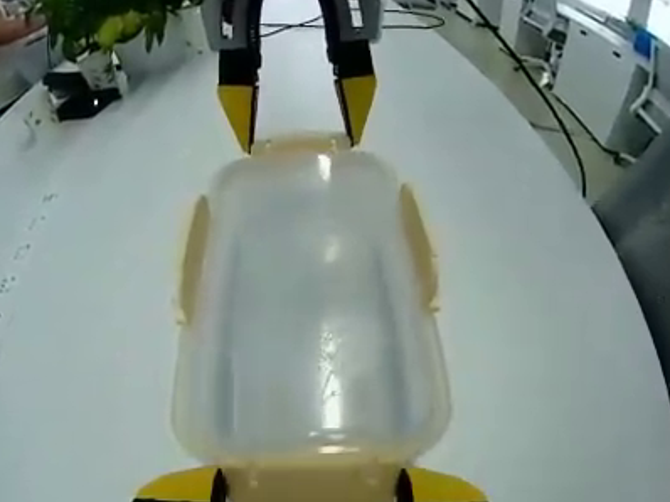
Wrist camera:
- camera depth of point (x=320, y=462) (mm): 100
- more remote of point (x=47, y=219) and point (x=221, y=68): point (x=47, y=219)
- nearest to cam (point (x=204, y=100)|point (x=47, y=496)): point (x=47, y=496)
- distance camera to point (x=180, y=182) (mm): 315
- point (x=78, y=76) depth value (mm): 494
